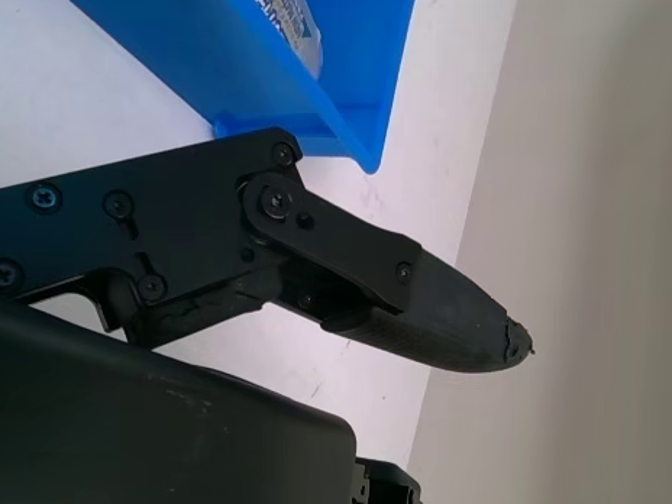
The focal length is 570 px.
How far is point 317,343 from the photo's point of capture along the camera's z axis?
374 millimetres

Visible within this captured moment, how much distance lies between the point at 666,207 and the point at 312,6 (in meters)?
0.423

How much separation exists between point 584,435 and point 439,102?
0.331 m

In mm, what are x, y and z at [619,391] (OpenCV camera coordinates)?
(250, 124, 504)

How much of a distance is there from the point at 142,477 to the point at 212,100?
0.719 ft

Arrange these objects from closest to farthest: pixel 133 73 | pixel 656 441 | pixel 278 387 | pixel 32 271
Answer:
pixel 32 271
pixel 133 73
pixel 278 387
pixel 656 441

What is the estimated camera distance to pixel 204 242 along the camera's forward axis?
80mm

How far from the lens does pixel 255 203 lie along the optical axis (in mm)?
84

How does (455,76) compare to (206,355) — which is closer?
(206,355)

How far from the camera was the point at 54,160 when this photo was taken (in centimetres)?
20.4

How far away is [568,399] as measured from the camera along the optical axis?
51.5 cm

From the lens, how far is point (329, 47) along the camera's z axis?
317 millimetres

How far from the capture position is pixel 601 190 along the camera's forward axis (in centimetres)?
60.2

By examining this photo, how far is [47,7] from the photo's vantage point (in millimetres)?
203

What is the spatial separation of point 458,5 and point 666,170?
10.60 inches

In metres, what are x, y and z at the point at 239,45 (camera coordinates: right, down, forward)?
(-0.035, -0.075, 0.210)

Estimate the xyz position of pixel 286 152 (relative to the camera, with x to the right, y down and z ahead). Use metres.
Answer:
(-0.008, -0.016, 0.093)

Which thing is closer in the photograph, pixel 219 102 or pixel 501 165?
pixel 219 102

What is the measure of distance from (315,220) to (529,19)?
0.765m

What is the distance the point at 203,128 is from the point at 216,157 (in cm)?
20.0

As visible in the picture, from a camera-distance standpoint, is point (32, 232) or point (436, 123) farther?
point (436, 123)

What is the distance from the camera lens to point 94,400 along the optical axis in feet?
0.192

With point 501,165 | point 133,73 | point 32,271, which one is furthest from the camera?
point 501,165
